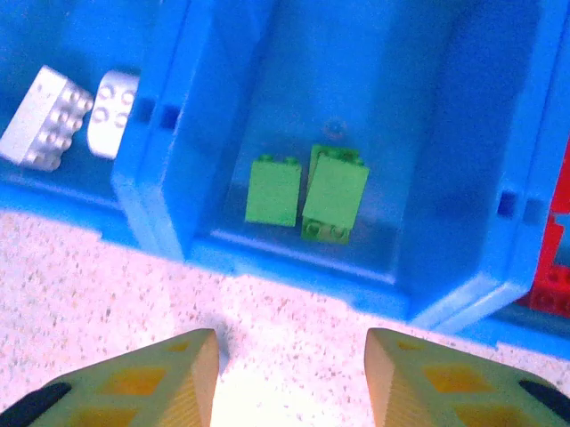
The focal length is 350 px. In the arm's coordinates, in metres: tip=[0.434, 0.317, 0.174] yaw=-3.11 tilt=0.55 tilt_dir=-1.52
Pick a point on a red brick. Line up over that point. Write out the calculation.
Red brick: at (552, 268)
Spot straight below the gripper: (293, 293)
Gap right in the image ≈ 0.168 m
Gap up in the image ≈ 0.012 m
Image right, in the arm's axes = (cos(yaw), sin(yaw)) = (cos(-3.11), sin(-3.11)) = (-1.000, -0.032)
Image up, in the arm's axes = (-sin(yaw), cos(yaw)) = (0.032, -1.000)
Move = gap right * image right + gap up * image up = 0.168 * (-1.000, -0.032) + 0.012 * (0.032, -1.000) = (-0.168, -0.017) m
Goal = tip + move = (0.434, 0.317) + (-0.168, -0.017) = (0.266, 0.300) m
Distance to move = sqrt((-0.168)^2 + (-0.017)^2) = 0.169 m
Already lined up (within 0.02 m)? 0.169 >= 0.02, so no
